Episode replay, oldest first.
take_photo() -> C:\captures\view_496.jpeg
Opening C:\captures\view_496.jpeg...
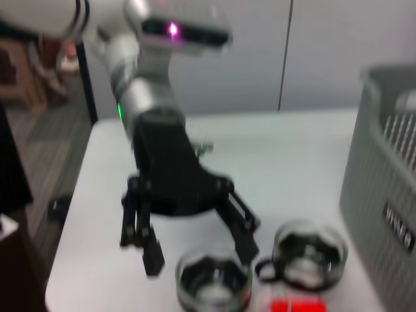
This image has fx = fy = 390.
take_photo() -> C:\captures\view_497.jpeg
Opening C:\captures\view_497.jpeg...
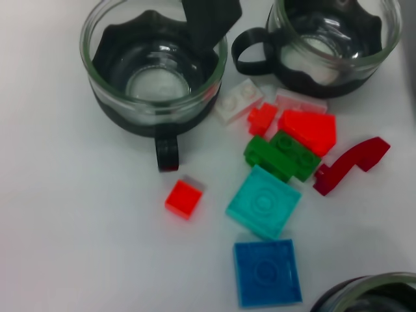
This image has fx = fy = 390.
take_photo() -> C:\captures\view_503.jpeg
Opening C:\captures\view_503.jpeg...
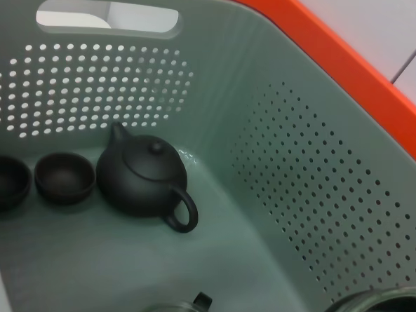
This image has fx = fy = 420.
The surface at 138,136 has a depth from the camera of 378 mm.
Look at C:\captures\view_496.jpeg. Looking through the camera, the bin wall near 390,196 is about 371 mm away.
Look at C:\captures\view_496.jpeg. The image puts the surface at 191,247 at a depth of 470 mm.
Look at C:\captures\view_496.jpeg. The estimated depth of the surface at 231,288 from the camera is 413 mm.
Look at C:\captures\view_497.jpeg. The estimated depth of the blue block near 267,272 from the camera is 205 mm.
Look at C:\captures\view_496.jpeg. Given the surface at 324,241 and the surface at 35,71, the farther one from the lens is the surface at 35,71.
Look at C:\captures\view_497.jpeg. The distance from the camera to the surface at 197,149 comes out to 236 mm.
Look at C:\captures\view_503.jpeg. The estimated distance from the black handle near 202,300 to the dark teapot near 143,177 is 108 mm.
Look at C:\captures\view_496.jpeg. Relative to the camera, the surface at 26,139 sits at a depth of 2066 mm.
